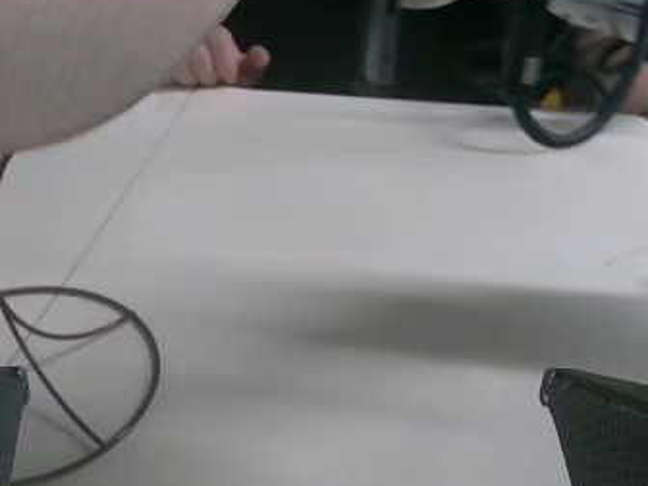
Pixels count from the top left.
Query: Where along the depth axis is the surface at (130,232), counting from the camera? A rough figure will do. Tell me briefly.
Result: From where the picture was taken, the surface at (130,232) is about 51cm away.
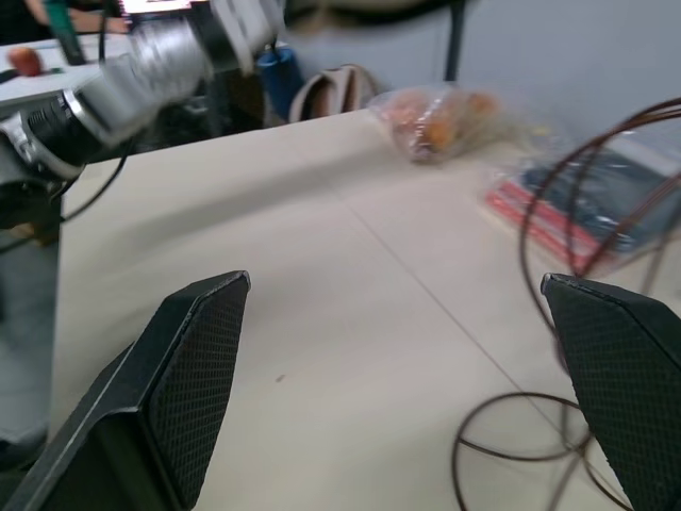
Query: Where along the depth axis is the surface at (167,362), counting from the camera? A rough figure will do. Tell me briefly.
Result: From where the picture was taken, the surface at (167,362) is about 6cm away.
